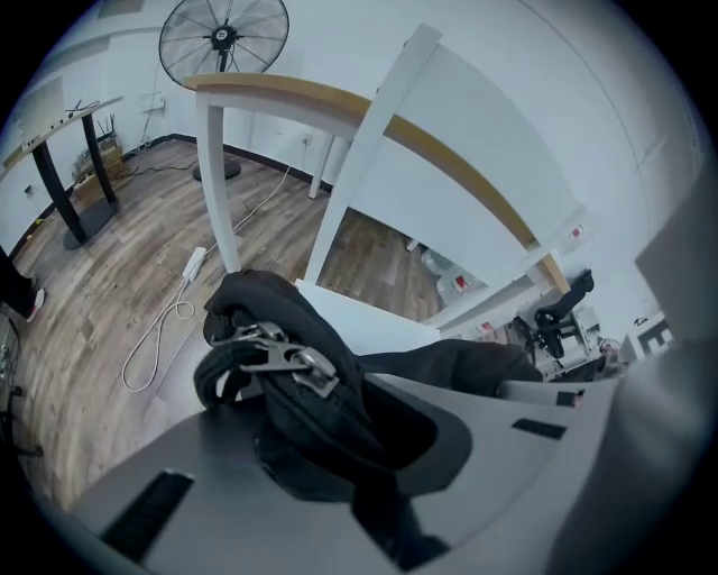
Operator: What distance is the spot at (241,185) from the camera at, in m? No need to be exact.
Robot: roughly 1.10m
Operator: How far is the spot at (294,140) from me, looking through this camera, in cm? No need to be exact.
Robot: roughly 120cm
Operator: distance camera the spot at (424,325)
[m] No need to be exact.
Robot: roughly 0.44m
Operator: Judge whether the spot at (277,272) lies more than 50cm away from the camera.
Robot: yes
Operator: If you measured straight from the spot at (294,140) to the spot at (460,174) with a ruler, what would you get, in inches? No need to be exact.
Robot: roughly 68in
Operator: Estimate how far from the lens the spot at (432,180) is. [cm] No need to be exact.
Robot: roughly 18cm
